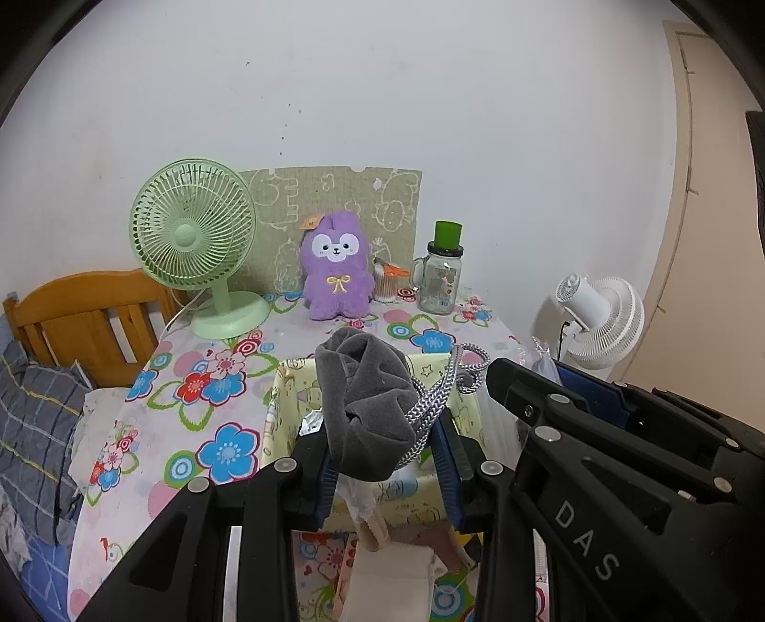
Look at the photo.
Question: Is it false that the green fan is closer to the camera than the purple plush?
A: no B: yes
Answer: A

Question: If the image is cropped to the columns between its left edge and the purple plush's center, is the green fan's center inside the crop?
A: no B: yes
Answer: B

Question: The green fan is not as close as the purple plush to which side edge of the photo, left or right?
A: left B: right
Answer: B

Question: Would it be correct to say the purple plush sits farther from the lens than the green fan?
A: no B: yes
Answer: B

